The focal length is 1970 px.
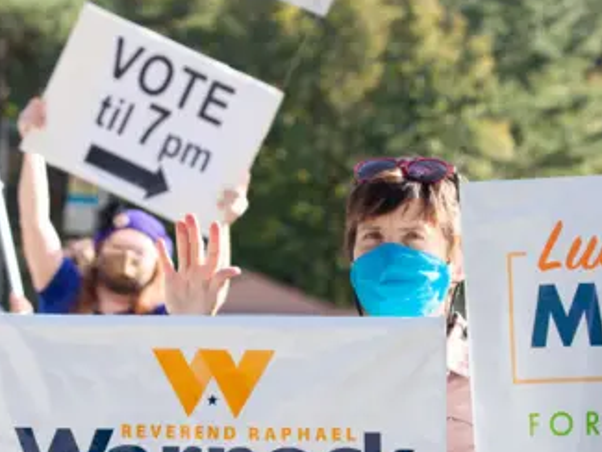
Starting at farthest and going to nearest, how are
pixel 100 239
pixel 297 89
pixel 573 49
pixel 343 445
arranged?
1. pixel 573 49
2. pixel 297 89
3. pixel 100 239
4. pixel 343 445

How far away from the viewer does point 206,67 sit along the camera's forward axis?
27.0ft

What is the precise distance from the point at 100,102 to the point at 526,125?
41222 millimetres

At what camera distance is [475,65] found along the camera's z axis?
151 feet

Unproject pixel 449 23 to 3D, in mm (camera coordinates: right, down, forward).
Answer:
(3810, -5215, 50512)

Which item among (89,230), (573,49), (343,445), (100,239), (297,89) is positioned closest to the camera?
(343,445)

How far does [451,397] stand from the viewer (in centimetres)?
393

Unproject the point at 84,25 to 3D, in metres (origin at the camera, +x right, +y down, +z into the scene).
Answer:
(-0.91, -0.84, 8.27)

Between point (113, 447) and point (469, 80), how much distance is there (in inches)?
1655

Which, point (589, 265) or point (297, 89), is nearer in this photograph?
point (589, 265)

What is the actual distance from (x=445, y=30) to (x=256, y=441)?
46.9 m

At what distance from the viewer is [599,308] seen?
3949 mm

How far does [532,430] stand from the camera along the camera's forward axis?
3789mm

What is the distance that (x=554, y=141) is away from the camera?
49.2m

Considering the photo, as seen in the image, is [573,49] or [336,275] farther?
[573,49]

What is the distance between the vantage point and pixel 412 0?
46709 millimetres

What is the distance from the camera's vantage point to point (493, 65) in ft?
165

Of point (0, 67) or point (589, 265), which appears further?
point (0, 67)

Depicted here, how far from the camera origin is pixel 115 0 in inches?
1817

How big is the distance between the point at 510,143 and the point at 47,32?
10.9 metres

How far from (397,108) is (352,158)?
1.55m

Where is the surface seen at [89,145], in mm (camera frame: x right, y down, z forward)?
(-881, -336, 8217)

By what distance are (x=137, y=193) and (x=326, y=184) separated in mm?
37881
